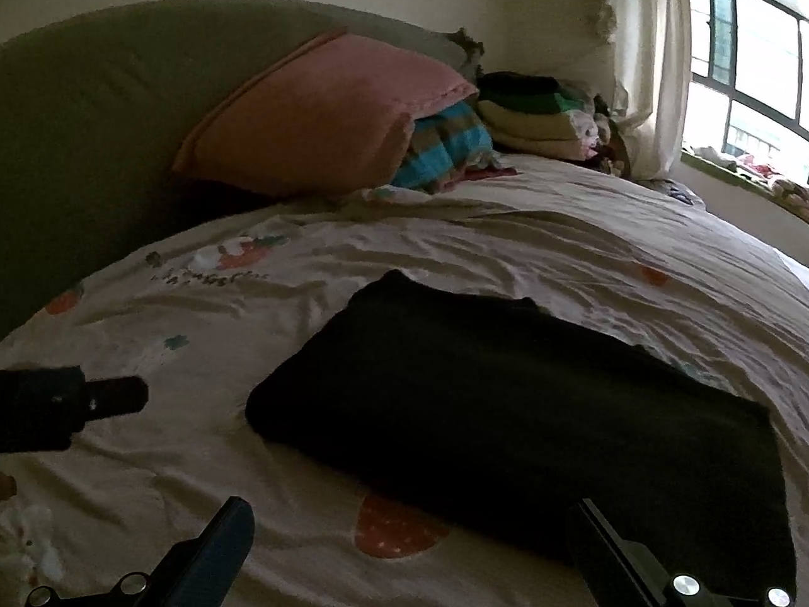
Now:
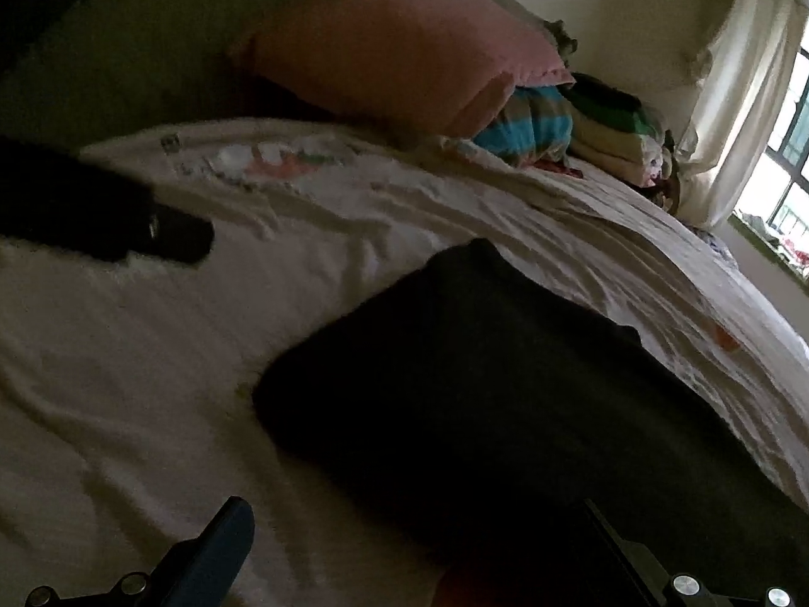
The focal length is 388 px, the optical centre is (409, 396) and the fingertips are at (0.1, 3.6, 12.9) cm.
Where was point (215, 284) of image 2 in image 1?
[207, 356]
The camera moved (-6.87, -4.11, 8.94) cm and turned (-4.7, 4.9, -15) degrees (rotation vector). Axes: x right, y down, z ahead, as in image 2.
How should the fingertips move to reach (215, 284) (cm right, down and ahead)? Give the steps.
In image 1: (207, 356)
Lens distortion: too large to triangulate
Estimated depth ~ 20.6 cm
Right of the camera ~ -11.7 cm
Down from the camera ~ -6.8 cm
From the fingertips = (right, down, depth) - fingertips = (-11.7, -6.8, 20.6) - (0.1, 3.6, 12.9) = (-11.8, -10.4, 7.7) cm
Would closing now pinch that exact spot? no
